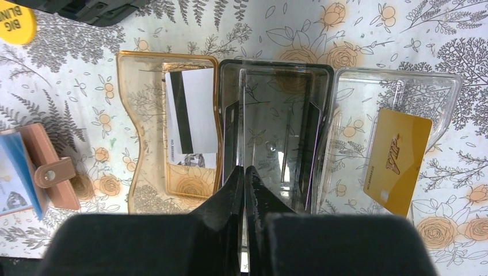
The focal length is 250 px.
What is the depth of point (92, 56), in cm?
25.8
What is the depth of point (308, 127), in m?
0.240
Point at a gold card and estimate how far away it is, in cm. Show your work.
Location: (402, 132)
Edges: (384, 206), (406, 114)
Size in pixels = √((406 - 384)² + (206 - 114)²) = 95 px
True size ≈ 8.4 cm
Distance from the camera = focal length · true size / size in pixels = 250 · 8.4 / 95 = 22.1 cm
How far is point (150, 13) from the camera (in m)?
0.238
